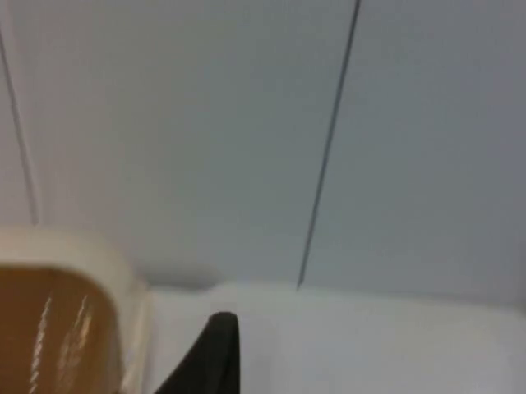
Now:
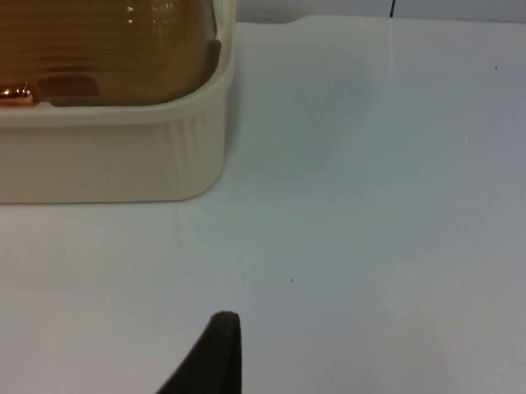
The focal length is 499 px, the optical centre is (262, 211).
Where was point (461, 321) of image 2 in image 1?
out of view
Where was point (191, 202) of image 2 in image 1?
out of view
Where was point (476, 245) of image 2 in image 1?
out of view
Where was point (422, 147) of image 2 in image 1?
out of view
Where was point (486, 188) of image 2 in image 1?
out of view
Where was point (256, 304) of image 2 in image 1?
out of view
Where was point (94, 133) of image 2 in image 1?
out of view
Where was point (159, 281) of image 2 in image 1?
out of view
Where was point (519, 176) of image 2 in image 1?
out of view
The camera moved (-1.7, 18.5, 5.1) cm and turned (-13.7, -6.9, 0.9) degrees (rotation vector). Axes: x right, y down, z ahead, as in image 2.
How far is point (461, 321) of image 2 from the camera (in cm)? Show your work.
Same point in image 1: out of view, so can't triangulate
Estimated depth ≈ 41.7 cm
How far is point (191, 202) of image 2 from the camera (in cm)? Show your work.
Same point in image 1: out of view, so can't triangulate
Estimated depth ≈ 50.7 cm
